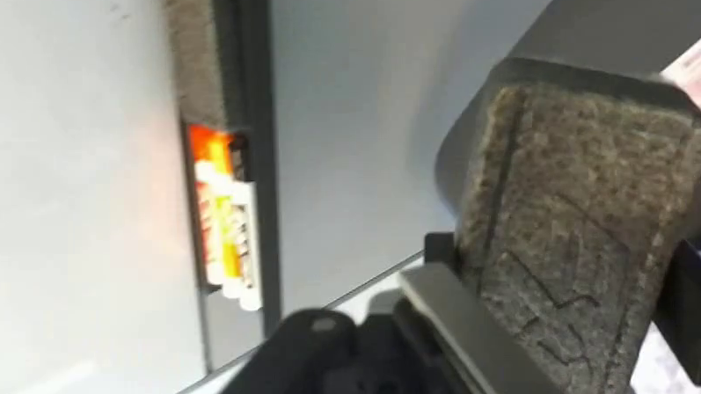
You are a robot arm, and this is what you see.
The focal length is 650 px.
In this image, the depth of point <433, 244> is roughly 15.6 cm.
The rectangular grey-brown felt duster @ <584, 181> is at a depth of 13.1 cm.
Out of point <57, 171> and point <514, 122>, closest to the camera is point <514, 122>.
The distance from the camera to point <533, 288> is 14.1 cm.
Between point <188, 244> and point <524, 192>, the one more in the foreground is point <524, 192>.
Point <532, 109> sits 12.9 cm from the camera.
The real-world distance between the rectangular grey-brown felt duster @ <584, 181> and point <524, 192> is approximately 1.3 cm.
